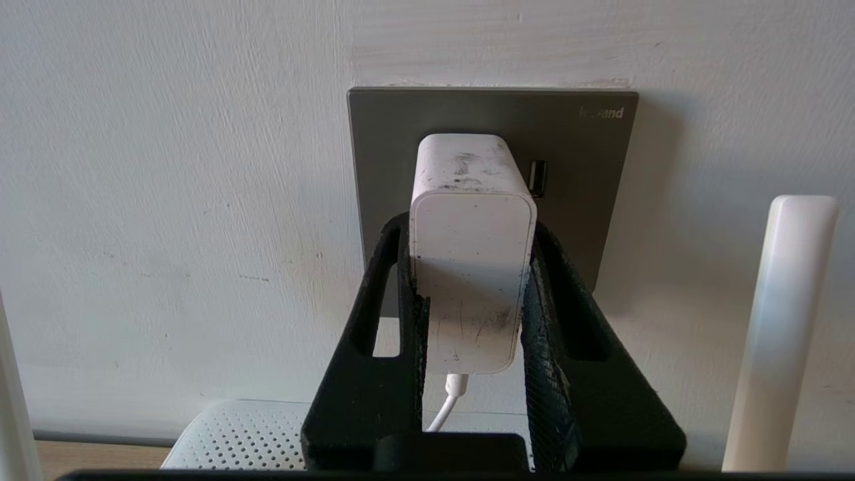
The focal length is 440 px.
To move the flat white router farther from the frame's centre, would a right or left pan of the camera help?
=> Right.
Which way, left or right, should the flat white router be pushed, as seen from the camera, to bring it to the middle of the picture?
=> Right.
